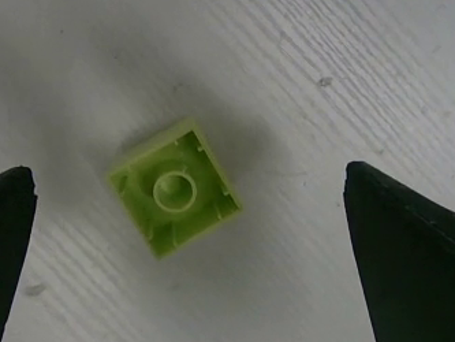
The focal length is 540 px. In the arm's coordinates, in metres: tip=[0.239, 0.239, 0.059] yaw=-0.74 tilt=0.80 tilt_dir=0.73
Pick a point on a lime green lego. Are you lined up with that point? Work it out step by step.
Lime green lego: at (172, 188)
Spot straight below the gripper: (185, 164)
Offset right in the picture ≈ -0.005 m
Offset up in the picture ≈ -0.008 m
Picture right, in the arm's axes = (cos(yaw), sin(yaw)) = (cos(-0.74), sin(-0.74)) = (0.738, -0.674)
Picture up, in the arm's axes = (-sin(yaw), cos(yaw)) = (0.674, 0.738)
Move = offset right * picture right + offset up * picture up = -0.005 * (0.738, -0.674) + (-0.008) * (0.674, 0.738) = (-0.009, -0.003) m
Goal = tip + move = (0.239, 0.239) + (-0.009, -0.003) = (0.230, 0.236) m
Length of the move = sqrt((-0.009)^2 + (-0.003)^2) = 0.009 m
Lined up (within 0.02 m)? 0.009 < 0.02, so yes
